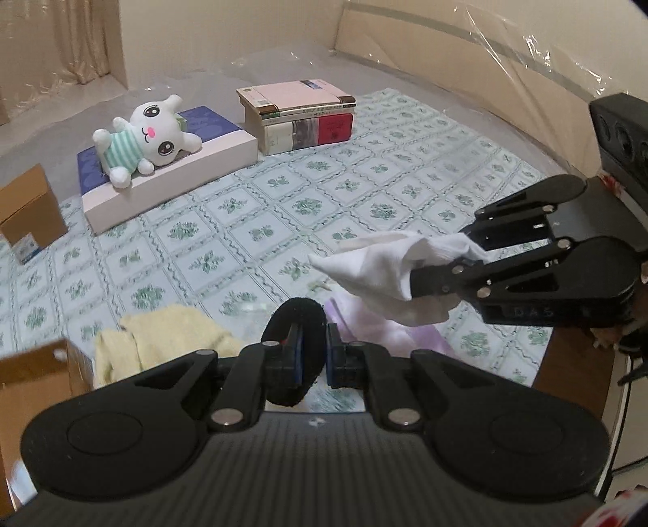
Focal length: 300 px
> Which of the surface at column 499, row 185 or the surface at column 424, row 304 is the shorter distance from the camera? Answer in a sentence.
The surface at column 424, row 304 is the nearer one.
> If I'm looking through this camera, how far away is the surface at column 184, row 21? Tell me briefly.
Roughly 89.9 centimeters from the viewpoint.
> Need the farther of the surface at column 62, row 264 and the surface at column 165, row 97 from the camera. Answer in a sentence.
The surface at column 165, row 97 is farther.
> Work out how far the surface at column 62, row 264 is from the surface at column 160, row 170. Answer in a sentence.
That's roughly 24.0 centimeters.
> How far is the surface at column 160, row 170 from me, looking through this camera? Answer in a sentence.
It's roughly 46.0 centimeters from the lens.
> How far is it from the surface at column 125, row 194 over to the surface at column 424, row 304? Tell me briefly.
approx 47.6 centimeters
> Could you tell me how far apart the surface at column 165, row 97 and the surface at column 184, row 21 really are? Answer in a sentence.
It comes to 46.7 centimeters.
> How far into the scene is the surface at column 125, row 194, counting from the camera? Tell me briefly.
Roughly 42.5 centimeters.
